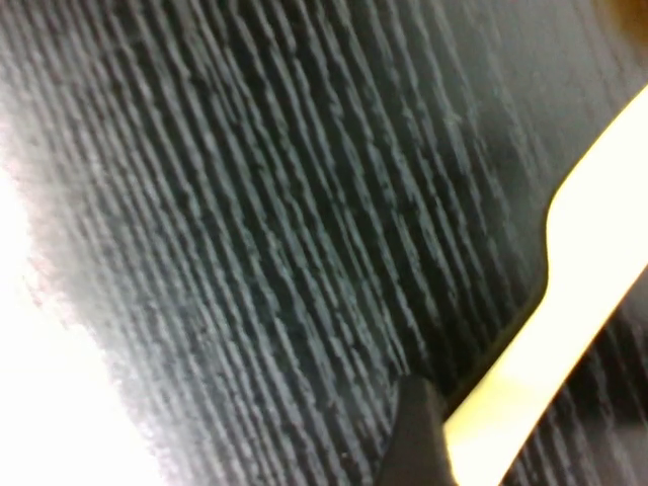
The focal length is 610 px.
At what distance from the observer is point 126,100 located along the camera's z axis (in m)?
0.130

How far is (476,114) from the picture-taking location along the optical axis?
12.8 centimetres

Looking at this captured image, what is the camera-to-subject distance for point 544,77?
127mm

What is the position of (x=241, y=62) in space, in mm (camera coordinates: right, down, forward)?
(-17, -40, 128)

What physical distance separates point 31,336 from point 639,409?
0.441ft

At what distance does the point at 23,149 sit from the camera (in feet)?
0.433

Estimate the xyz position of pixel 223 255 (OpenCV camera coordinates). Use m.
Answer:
(-0.021, 0.000, 0.134)

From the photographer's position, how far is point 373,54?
12.7 cm

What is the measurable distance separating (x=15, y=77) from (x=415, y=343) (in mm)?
102

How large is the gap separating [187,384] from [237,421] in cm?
1.4

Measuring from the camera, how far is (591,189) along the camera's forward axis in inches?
5.07

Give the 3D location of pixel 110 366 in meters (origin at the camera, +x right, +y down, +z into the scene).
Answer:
(-0.047, 0.024, 0.138)

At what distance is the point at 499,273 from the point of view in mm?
132

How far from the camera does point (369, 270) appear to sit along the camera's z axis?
133 mm

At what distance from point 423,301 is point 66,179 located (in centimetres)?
8.1

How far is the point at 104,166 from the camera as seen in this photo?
0.132 meters

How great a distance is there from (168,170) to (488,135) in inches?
2.67

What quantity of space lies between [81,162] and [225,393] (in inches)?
2.32
